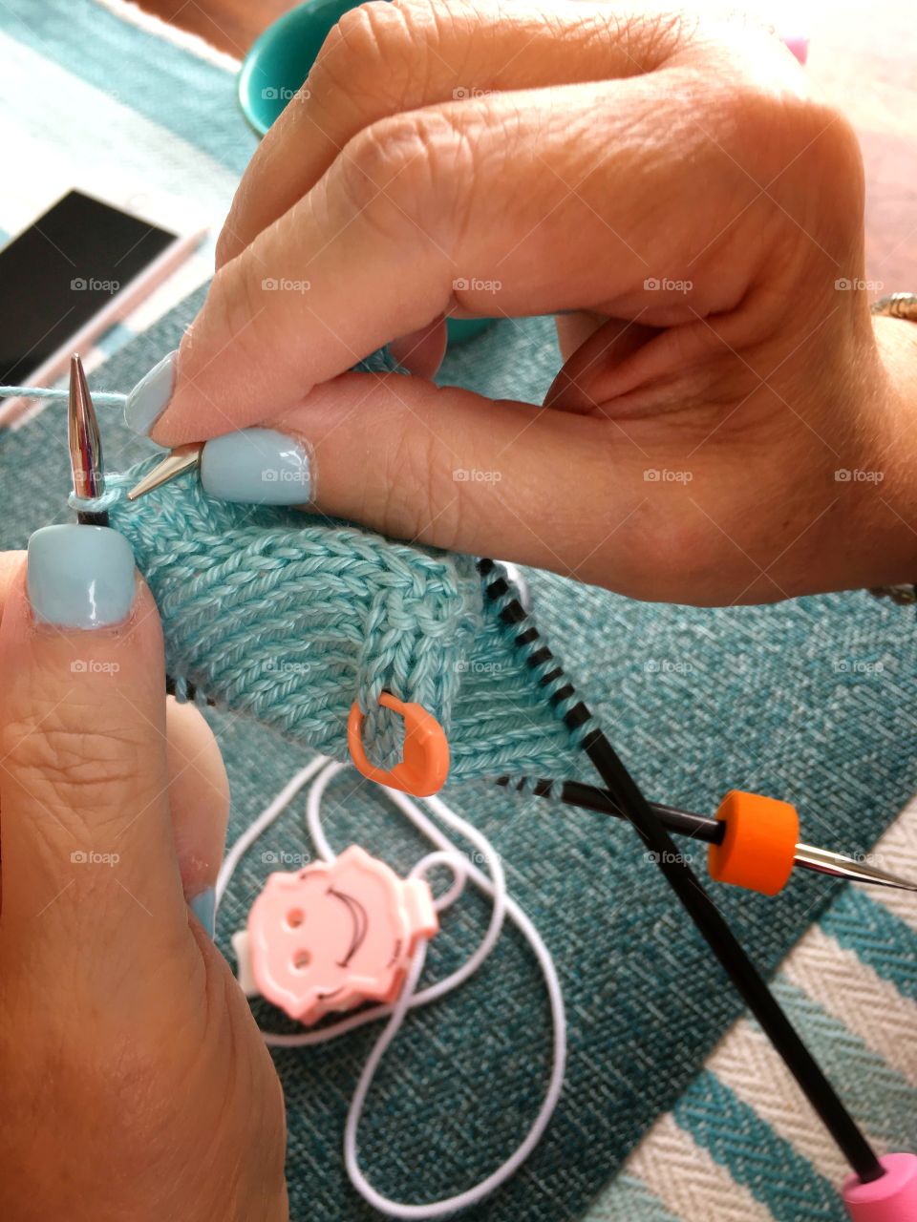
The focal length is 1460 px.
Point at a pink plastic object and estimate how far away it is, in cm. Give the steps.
Pixel: (336, 935)
Edges: (253, 974), (429, 889)
Apparent size = √((429 - 253)² + (974 - 889)²) = 195 px
Physical size ≈ 3.6 cm
Depth = focal length · physical size / apparent size = 1460 · 3.6 / 195 = 27.0 cm
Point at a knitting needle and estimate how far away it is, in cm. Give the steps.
Pixel: (84, 445)
Edges: (74, 352), (93, 526)
Apparent size = √((93 - 74)² + (526 - 352)²) = 175 px
Physical size ≈ 2.3 cm
Depth = focal length · physical size / apparent size = 1460 · 2.3 / 175 = 19.2 cm
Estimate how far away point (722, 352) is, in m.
0.20
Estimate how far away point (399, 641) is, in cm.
19.6
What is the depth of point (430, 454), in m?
0.20
